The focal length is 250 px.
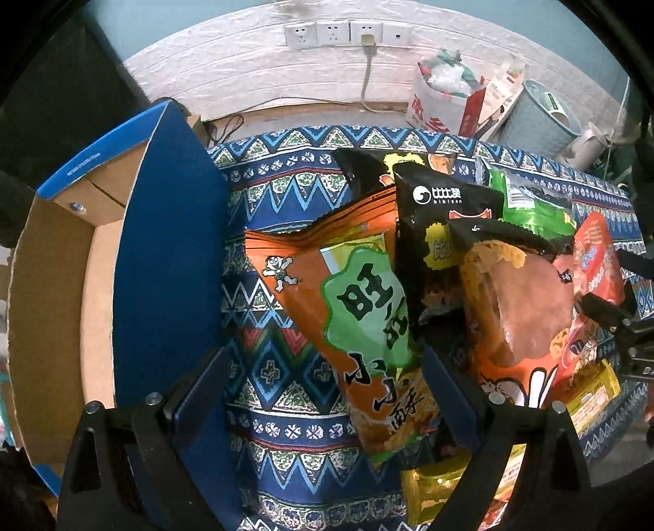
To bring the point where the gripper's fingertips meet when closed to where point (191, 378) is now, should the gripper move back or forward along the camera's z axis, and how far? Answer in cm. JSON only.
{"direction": "back", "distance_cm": 5.2}

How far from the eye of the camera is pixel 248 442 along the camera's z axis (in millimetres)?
163

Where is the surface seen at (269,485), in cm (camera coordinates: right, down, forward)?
(-4.6, 17.2, 14.8)

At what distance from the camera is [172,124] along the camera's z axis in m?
0.113

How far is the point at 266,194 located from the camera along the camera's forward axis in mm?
207

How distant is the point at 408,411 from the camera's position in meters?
0.123

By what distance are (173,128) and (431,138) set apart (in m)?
0.222

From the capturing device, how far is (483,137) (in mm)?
593

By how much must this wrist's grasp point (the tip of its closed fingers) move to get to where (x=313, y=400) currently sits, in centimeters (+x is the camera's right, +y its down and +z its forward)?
(-0.8, 5.4, 3.3)

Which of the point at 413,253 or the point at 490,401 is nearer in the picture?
the point at 490,401

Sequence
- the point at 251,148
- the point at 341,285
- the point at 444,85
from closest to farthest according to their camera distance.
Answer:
the point at 341,285
the point at 251,148
the point at 444,85

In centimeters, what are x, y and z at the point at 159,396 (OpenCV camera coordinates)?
(-5.7, 4.2, 6.5)

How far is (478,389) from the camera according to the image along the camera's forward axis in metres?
0.071

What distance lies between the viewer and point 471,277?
11.4cm

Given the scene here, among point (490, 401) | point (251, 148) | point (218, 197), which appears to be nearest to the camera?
point (490, 401)

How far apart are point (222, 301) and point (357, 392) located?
0.132 metres

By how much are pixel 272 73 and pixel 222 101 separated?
0.673 feet

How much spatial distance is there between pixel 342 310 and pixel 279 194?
0.133 metres

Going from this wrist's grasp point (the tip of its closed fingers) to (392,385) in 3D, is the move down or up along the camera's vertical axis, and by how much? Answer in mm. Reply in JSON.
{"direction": "down", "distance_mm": 22}

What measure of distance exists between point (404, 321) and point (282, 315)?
0.094m

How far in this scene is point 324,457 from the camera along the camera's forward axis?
0.151 m

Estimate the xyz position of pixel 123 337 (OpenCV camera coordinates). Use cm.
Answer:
(-8.5, 2.6, 7.8)

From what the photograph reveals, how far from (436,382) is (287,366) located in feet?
0.366

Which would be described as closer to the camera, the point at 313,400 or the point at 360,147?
the point at 313,400

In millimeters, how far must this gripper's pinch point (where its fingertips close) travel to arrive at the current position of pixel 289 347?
54

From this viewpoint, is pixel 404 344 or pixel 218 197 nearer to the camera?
pixel 404 344

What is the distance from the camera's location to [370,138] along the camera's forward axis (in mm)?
208
